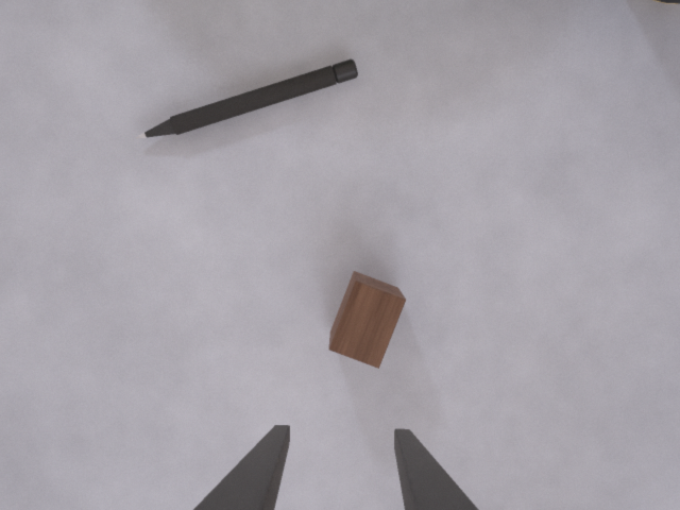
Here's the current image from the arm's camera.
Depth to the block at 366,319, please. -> 9.6 inches.
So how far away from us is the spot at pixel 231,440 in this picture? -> 11.3 inches.
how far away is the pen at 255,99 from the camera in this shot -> 10.3 inches.
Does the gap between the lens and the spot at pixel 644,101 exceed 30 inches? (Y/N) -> N.
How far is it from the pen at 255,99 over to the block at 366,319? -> 4.4 inches.
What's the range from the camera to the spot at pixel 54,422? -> 11.2 inches.
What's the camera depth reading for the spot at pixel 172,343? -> 11.1 inches.
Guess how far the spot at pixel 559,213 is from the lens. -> 10.9 inches.
